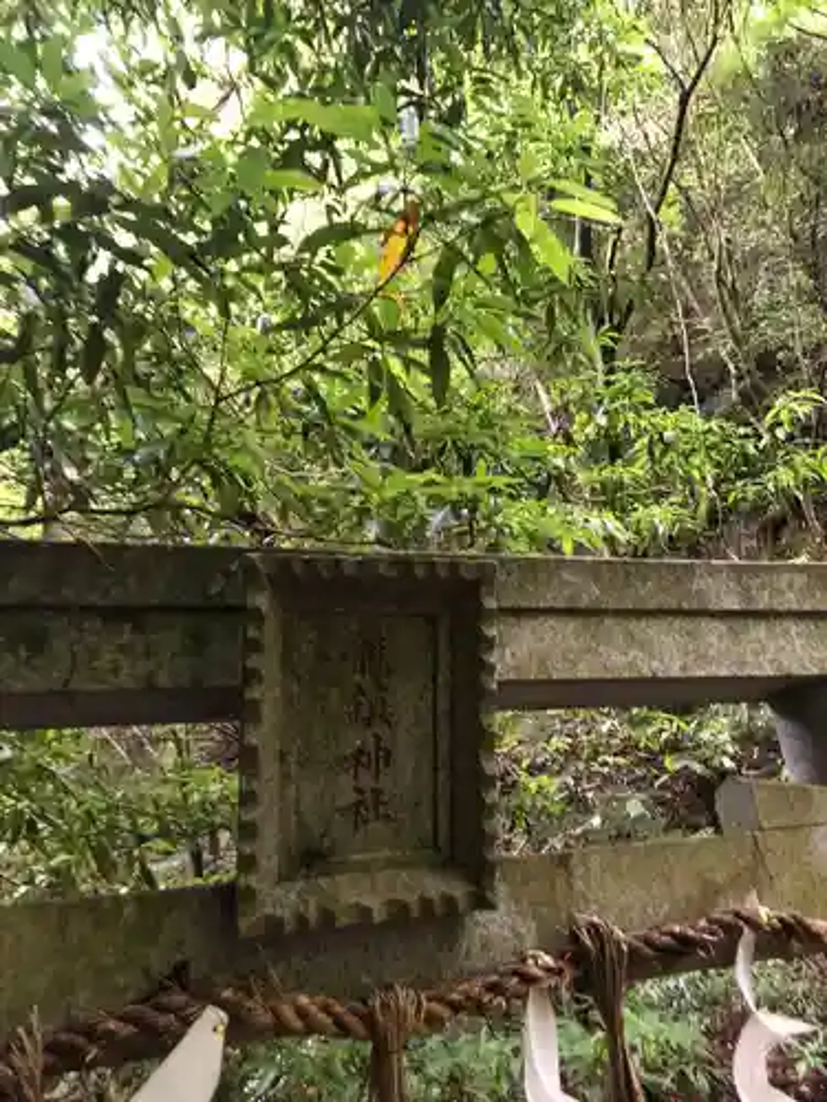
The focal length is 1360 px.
* **nearer to lens (the stone plaque / the green leaf located at 320,115):** The green leaf
* **the hanging paper streamer located at 759,1034 real width:** 0.1m
* **viewer distance to the hanging paper streamer located at 759,1034:** 1.8m
